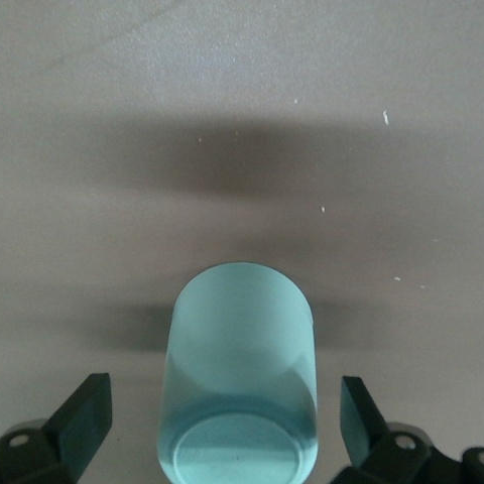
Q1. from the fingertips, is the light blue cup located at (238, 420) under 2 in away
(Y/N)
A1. Y

